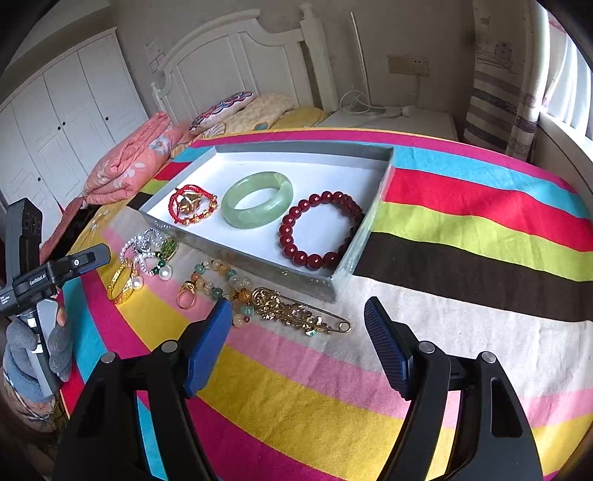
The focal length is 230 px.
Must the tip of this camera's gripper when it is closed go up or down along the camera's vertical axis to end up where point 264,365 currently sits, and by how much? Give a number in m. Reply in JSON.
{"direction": "down", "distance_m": 0.040}

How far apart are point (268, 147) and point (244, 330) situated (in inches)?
9.62

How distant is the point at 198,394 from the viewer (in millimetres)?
121

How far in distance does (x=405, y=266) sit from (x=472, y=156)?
21.8cm

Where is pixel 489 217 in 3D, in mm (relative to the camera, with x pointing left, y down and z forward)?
(-177, -25, 155)

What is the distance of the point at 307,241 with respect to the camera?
189mm

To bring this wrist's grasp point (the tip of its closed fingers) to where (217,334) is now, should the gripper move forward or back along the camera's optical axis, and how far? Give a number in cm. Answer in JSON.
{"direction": "back", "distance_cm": 3.8}

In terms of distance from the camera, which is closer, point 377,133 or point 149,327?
point 149,327

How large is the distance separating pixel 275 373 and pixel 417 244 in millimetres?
139

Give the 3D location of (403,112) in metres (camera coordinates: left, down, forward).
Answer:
(-0.394, -0.499, 0.690)

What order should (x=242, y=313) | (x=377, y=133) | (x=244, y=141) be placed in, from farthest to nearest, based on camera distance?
(x=244, y=141), (x=377, y=133), (x=242, y=313)

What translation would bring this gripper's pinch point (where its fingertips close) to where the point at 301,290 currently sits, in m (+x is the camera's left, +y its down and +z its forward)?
(-0.001, -0.005, 0.025)

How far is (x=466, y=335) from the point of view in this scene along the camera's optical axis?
0.107 metres

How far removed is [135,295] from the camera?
199 mm

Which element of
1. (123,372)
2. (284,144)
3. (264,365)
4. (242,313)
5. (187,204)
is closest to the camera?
(123,372)

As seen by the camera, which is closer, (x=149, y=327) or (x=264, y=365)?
(x=264, y=365)

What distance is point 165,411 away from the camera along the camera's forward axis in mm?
42

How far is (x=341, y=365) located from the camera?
0.392 feet

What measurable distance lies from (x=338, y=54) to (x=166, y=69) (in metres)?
1.289

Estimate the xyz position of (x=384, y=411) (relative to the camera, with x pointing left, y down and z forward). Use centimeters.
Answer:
(-4.7, 9.2, 9.4)

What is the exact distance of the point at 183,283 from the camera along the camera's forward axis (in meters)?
0.193

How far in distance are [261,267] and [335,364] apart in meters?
0.081

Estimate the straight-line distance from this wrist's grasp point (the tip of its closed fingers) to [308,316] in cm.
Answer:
1.9

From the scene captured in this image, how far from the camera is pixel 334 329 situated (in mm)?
136

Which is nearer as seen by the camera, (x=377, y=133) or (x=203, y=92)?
(x=377, y=133)

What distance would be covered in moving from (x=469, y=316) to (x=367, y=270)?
0.269 feet

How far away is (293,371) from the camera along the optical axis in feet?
0.405
